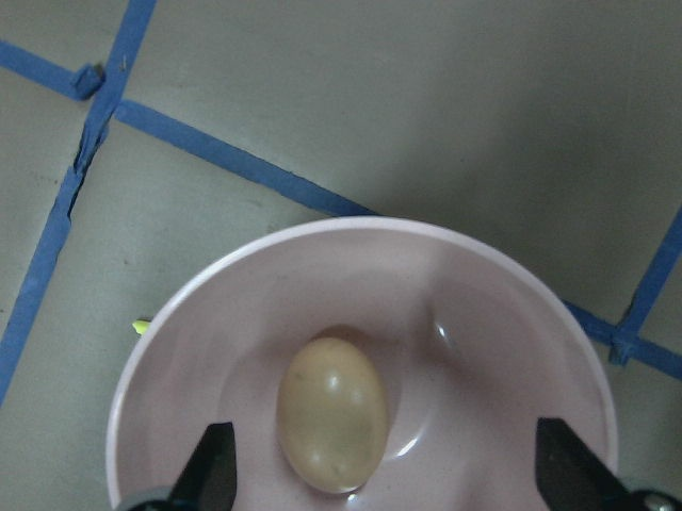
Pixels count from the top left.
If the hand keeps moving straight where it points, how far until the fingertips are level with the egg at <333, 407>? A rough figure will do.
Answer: 2 centimeters.
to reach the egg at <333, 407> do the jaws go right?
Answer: No.
